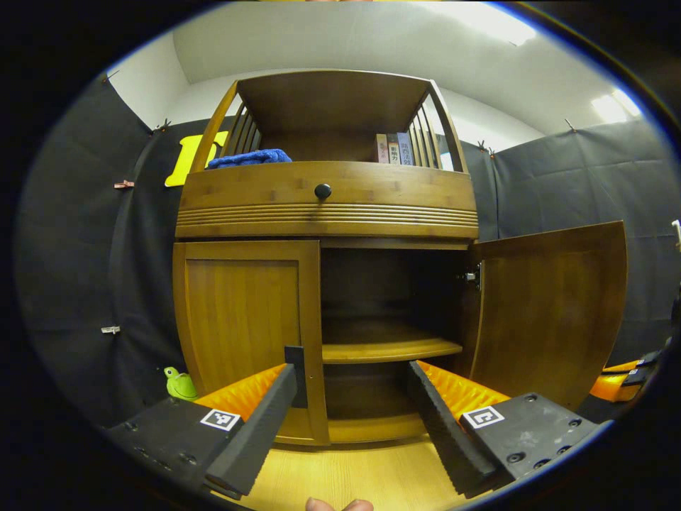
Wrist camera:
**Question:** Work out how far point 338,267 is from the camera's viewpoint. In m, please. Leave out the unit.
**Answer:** 0.709

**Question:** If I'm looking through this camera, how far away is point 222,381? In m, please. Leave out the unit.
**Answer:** 0.340

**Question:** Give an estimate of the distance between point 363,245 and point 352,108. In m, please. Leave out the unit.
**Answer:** 0.617

